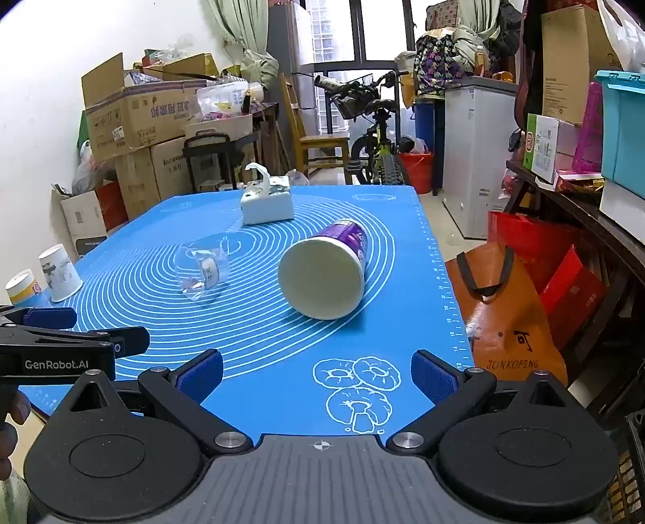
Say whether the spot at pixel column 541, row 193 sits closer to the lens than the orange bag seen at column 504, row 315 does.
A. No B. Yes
A.
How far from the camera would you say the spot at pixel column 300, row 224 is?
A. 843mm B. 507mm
B.
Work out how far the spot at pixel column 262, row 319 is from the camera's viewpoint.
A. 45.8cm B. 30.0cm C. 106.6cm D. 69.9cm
B.
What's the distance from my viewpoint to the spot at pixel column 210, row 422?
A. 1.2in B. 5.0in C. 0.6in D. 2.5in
D.
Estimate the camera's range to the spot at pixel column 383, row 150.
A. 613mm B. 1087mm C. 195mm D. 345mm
B.
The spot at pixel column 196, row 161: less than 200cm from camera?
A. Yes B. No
A.
